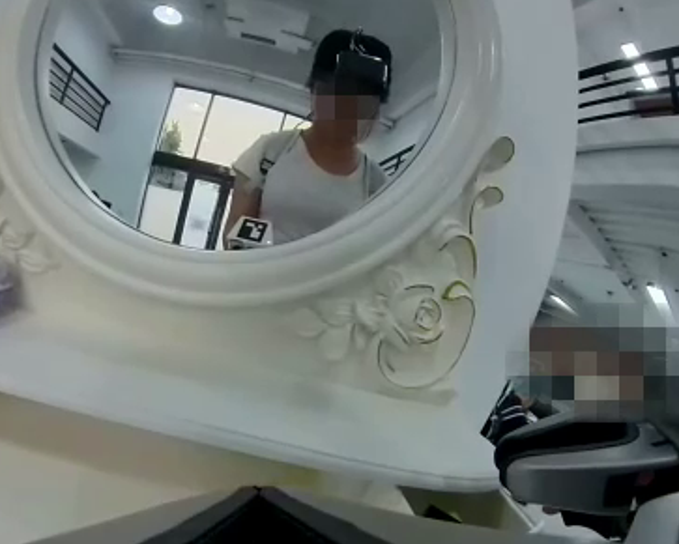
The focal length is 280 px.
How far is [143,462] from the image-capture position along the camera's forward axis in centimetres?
16.2

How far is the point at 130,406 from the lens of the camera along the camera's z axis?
122 millimetres

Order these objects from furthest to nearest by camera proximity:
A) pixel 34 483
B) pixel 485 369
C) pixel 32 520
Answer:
pixel 485 369, pixel 34 483, pixel 32 520

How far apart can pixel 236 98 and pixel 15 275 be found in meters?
4.84

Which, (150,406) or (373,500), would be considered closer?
(150,406)

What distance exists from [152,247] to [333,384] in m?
0.22

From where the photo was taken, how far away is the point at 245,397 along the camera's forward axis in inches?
7.58

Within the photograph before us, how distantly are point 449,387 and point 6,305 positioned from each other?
1.622ft

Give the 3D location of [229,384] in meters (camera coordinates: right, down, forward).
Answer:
(-0.087, 0.089, 0.203)

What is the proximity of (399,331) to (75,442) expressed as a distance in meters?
0.32

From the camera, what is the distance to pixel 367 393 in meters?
0.29

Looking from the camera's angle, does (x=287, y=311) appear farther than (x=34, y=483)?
Yes

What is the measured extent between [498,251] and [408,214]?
0.542ft

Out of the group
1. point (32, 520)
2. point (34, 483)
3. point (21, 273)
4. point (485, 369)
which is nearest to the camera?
point (32, 520)

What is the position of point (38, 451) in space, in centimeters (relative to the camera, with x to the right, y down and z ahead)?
(-23.6, 13.2, 11.0)

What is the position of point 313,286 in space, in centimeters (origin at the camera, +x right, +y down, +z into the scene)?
(-2.3, 1.3, 25.5)

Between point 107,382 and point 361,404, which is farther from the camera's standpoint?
point 361,404

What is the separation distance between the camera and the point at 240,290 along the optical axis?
0.23 meters

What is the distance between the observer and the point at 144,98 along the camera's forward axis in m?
3.67

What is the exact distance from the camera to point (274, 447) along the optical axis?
5.81 inches

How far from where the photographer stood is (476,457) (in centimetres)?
23.8

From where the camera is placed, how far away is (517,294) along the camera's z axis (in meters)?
0.40

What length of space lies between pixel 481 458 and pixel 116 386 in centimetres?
32.7
